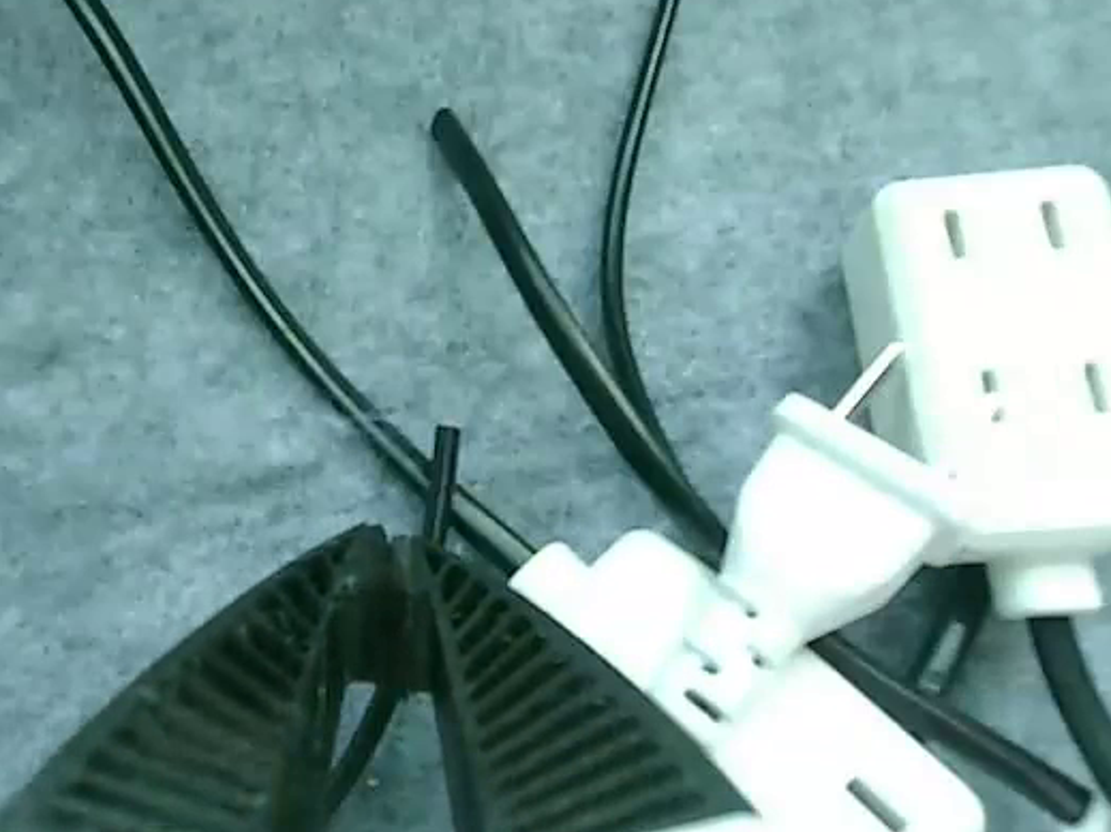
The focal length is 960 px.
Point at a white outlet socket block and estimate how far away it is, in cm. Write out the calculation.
Position in the image: (992, 274)
Opposite edges: (977, 174), (1017, 617)
Apparent size = √((1017 - 977)² + (617 - 174)²) = 445 px
True size ≈ 5.8 cm
Depth = focal length × true size / apparent size = 960 × 5.8 / 445 = 12.5 cm
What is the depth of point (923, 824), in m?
0.105
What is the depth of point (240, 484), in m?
0.143
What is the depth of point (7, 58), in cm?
16.1
